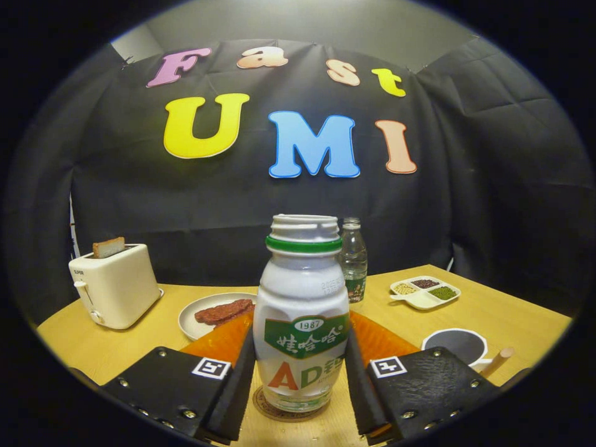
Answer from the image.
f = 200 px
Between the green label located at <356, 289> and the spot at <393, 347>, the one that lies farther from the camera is the green label located at <356, 289>.
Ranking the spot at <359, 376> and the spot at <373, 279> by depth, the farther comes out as the spot at <373, 279>.
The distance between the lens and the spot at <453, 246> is eight hundred fifty-five millimetres.
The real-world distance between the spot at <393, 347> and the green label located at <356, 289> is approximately two hundred fifty-eight millimetres.
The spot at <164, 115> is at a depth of five hundred twenty-nine millimetres.
